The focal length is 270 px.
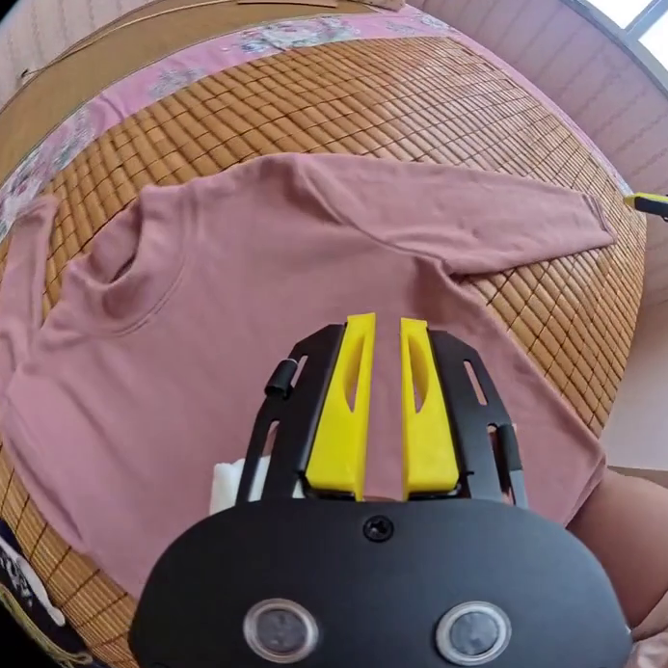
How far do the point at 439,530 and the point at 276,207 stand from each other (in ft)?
0.859

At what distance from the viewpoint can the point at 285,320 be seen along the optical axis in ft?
0.733

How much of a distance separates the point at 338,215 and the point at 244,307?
11.9cm

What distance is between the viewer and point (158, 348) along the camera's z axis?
0.687 feet

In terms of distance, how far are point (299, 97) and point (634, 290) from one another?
0.690 m

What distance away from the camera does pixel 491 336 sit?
0.227 m

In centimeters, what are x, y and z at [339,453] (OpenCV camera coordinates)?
(0.1, 3.2, 7.0)

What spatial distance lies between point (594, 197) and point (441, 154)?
15.53 inches

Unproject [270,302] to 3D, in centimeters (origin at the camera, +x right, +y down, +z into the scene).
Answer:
(-5.3, -2.6, 22.5)

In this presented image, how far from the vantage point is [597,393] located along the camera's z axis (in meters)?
0.250

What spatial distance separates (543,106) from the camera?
1.347ft

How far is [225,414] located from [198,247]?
0.143 metres

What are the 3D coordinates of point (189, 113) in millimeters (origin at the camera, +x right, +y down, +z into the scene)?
(-220, -294, 278)

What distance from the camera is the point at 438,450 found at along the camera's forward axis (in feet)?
0.217

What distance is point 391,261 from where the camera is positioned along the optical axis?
0.236 metres

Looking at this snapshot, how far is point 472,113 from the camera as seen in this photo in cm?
34.1

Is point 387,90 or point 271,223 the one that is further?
point 387,90

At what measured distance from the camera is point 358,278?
0.234 m

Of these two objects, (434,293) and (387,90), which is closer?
(434,293)

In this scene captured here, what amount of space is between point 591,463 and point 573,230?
361 mm

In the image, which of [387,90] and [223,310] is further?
[387,90]
